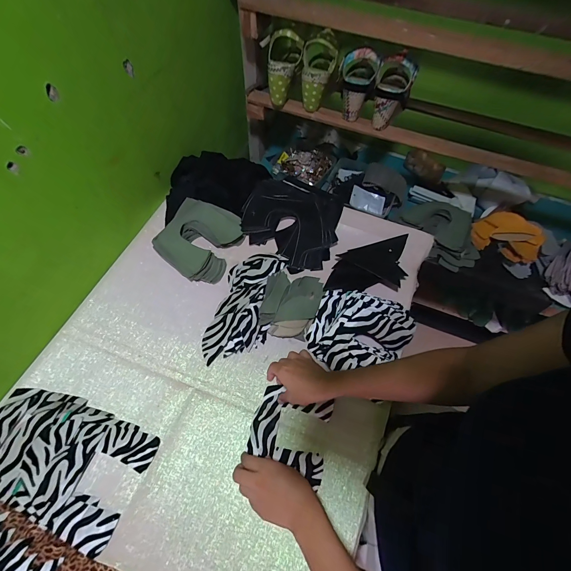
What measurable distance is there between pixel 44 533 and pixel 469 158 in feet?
3.42

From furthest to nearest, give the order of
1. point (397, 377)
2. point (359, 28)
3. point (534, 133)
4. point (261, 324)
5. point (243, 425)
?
point (534, 133), point (359, 28), point (261, 324), point (243, 425), point (397, 377)

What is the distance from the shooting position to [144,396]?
0.52 m

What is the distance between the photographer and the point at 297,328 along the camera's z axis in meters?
0.58

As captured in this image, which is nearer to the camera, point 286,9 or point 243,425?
point 243,425

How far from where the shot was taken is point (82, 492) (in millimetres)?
445

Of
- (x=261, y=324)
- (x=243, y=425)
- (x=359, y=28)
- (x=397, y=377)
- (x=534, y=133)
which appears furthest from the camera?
(x=534, y=133)

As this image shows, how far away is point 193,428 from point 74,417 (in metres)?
0.19

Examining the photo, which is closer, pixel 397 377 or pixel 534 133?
pixel 397 377

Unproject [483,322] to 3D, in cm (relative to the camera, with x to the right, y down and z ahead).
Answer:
(77.5, 14.6, 119.0)

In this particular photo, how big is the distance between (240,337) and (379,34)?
0.68 metres

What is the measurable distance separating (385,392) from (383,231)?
414 millimetres

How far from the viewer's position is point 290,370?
1.567 ft

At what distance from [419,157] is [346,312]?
28.80 inches

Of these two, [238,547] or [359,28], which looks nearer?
[238,547]

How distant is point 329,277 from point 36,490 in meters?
0.59

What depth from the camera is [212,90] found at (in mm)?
803

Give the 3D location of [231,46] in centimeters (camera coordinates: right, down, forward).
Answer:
(-13.8, -61.0, 77.7)

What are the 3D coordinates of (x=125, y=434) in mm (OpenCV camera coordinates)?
(-254, 237, 484)

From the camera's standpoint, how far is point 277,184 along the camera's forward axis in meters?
0.73

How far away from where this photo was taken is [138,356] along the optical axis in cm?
55.5

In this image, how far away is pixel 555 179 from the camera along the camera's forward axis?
68.6 cm

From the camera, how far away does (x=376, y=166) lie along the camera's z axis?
94.2 centimetres
